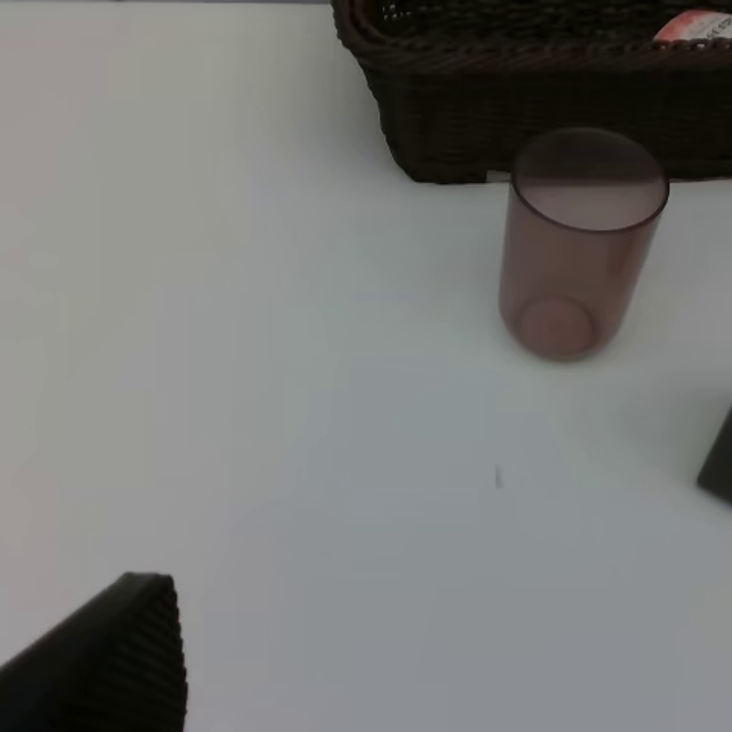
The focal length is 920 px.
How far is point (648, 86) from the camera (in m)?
0.462
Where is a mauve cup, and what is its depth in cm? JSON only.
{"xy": [589, 191], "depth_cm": 40.5}
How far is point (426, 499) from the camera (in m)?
0.411
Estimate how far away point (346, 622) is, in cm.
37.4
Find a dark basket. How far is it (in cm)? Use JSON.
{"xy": [470, 77], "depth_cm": 45.2}
